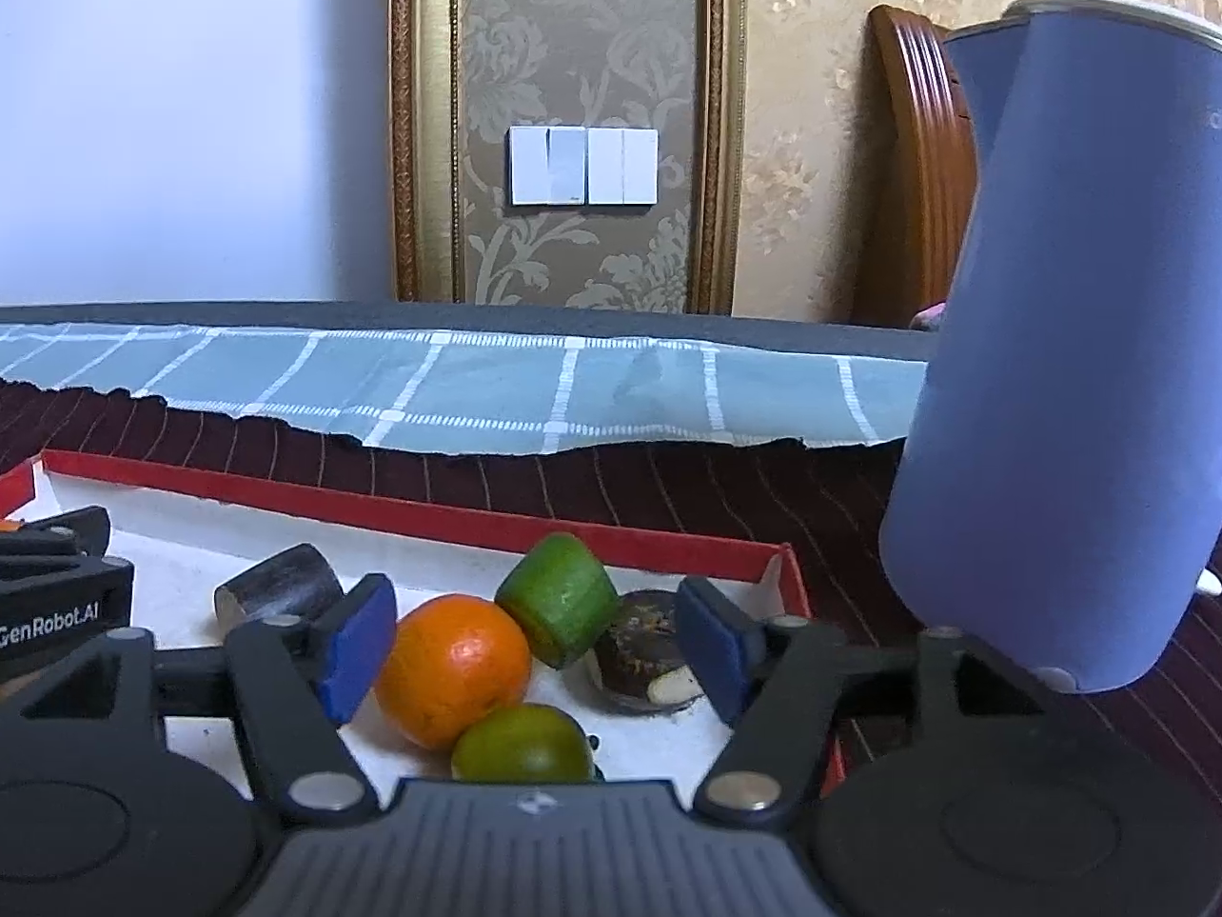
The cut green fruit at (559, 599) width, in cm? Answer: 3 cm
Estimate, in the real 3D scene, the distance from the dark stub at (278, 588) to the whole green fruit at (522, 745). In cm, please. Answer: 9 cm
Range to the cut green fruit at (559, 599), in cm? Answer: 18 cm
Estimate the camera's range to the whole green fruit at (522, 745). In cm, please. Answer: 15 cm
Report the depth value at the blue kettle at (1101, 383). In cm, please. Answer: 17 cm
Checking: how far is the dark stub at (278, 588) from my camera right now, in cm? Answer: 20 cm
